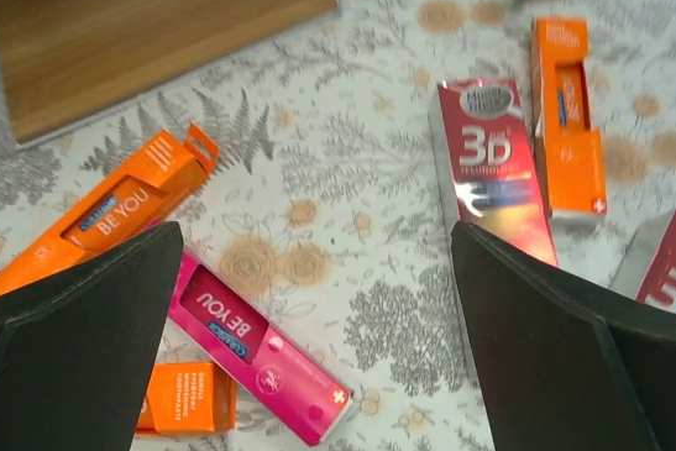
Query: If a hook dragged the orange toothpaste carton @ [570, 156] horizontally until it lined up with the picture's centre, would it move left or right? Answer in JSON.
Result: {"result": "left"}
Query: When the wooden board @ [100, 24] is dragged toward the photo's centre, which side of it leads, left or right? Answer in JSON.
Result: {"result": "right"}
